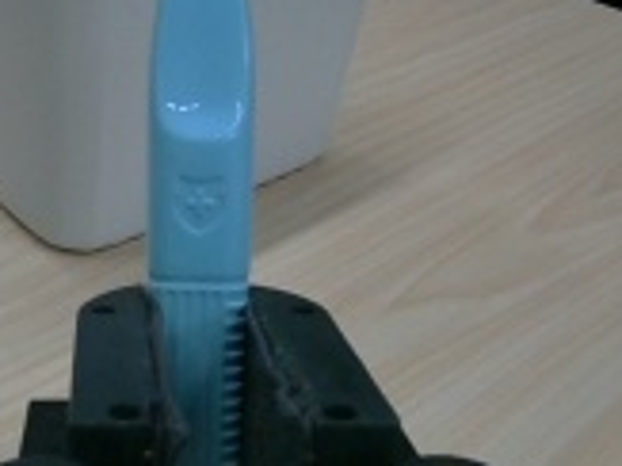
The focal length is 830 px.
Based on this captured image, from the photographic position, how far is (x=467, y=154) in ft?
1.317

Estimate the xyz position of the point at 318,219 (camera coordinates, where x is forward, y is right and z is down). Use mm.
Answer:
(336, 2, -5)

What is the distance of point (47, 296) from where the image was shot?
0.875 feet

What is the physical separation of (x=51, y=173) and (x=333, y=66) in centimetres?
12.2

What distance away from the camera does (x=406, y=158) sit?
1.277ft

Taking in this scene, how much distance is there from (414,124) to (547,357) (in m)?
0.157

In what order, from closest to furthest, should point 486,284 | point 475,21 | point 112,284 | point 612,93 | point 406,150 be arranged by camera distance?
point 112,284 → point 486,284 → point 406,150 → point 612,93 → point 475,21

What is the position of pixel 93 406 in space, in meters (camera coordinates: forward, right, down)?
(0.070, -0.019, 0.015)

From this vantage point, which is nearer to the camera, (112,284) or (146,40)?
(146,40)

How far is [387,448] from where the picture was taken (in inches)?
2.93

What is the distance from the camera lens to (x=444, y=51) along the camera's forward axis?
0.497 meters

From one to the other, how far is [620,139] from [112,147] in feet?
0.902

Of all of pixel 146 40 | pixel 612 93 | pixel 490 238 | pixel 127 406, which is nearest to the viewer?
pixel 127 406

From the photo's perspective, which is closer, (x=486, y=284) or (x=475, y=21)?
(x=486, y=284)

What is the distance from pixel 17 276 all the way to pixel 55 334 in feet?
0.104

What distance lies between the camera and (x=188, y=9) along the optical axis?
0.082 metres

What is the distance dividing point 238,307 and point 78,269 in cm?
20.7

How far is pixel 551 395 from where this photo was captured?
0.280 metres

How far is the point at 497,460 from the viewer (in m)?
0.252

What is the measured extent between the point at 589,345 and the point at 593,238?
0.070 metres

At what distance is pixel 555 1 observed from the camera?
0.595 metres

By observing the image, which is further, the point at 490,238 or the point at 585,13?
the point at 585,13

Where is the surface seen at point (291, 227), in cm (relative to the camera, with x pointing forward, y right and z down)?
(32.8, -0.9, -0.2)
